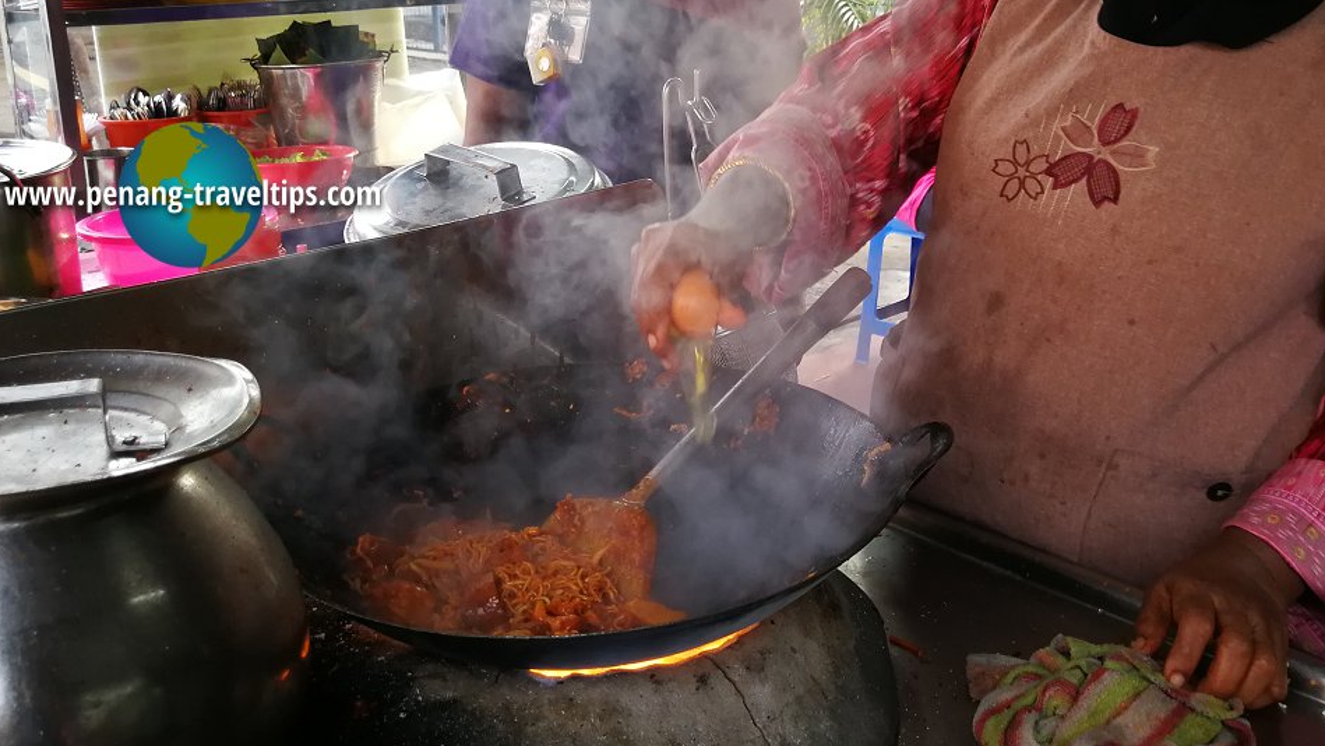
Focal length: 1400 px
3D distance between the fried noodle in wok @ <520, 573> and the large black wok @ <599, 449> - 0.22 m
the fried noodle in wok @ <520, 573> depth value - 1.04 m
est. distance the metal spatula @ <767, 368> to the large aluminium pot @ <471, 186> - 0.63 m
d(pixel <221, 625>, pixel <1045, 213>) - 0.79 m
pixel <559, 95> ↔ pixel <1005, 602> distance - 1.19 m
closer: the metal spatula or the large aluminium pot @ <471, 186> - the metal spatula
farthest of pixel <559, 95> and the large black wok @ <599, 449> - pixel <559, 95>
